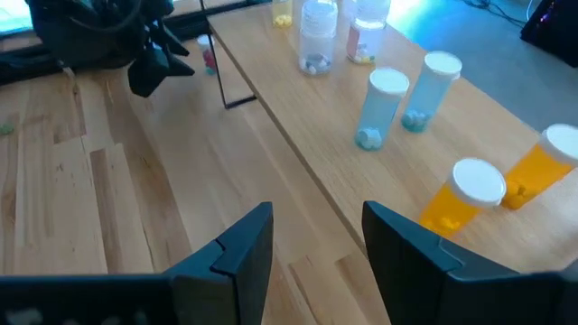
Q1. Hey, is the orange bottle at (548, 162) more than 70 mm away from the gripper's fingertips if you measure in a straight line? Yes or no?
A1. Yes.

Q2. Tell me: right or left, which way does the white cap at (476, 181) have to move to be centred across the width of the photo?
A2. Left.

